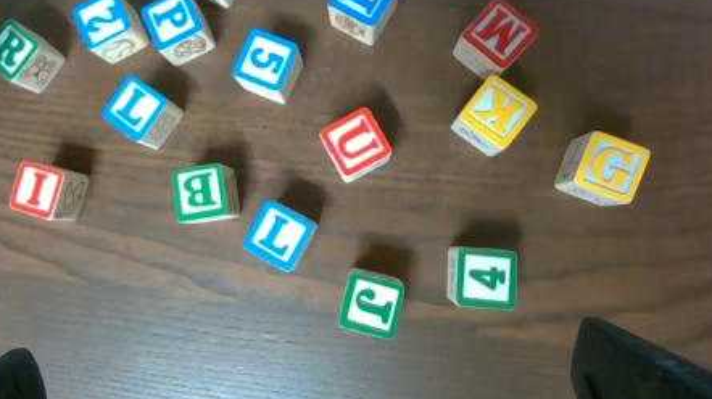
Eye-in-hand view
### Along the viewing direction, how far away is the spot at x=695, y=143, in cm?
About 31.8 cm.

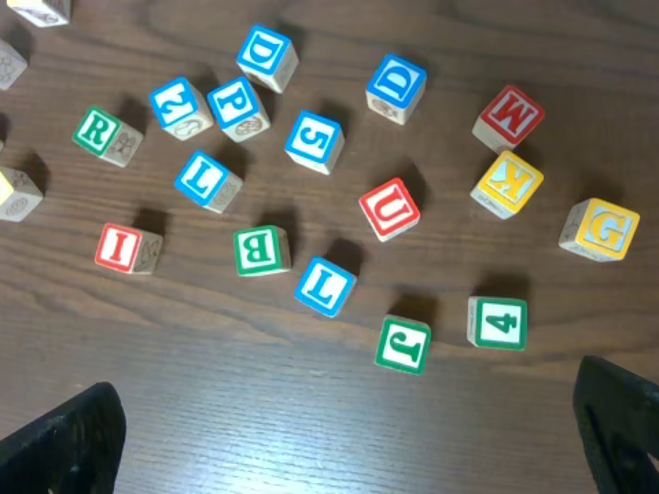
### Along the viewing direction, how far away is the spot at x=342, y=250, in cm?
About 32.0 cm.

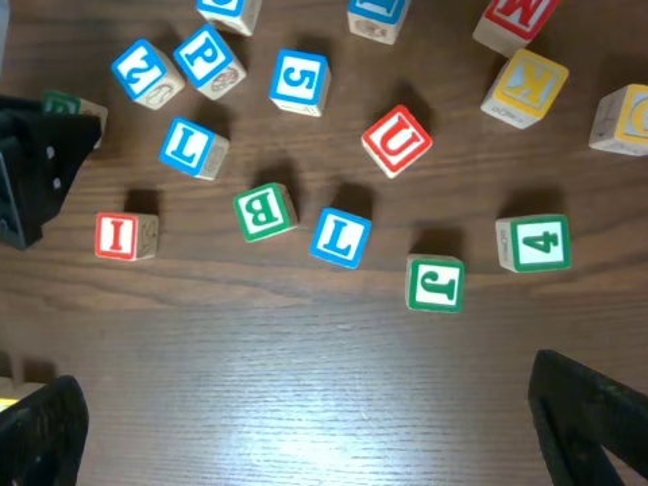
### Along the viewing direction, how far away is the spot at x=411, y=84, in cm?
About 28.6 cm.

